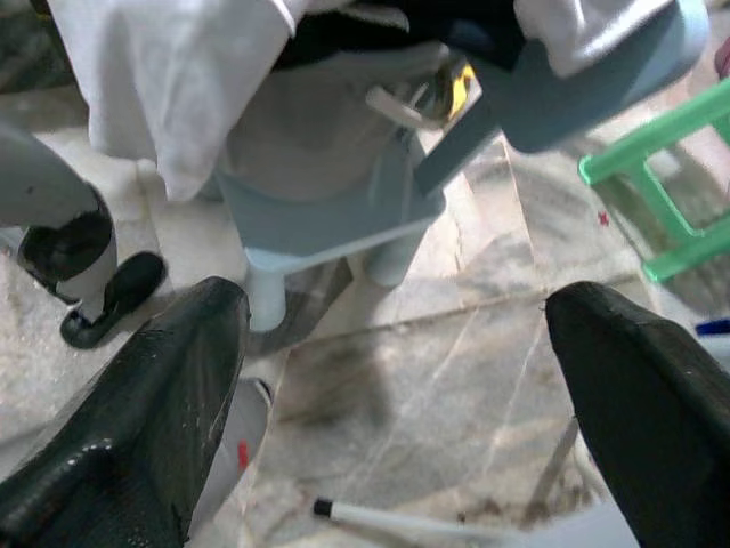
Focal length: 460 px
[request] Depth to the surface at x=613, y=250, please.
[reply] I'd estimate 1015 mm.
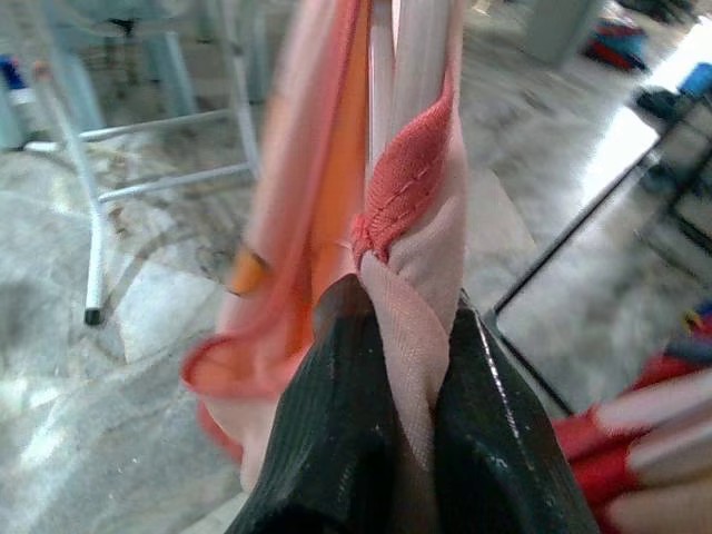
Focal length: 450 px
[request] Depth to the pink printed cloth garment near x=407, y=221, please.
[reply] I'd estimate 69 mm.
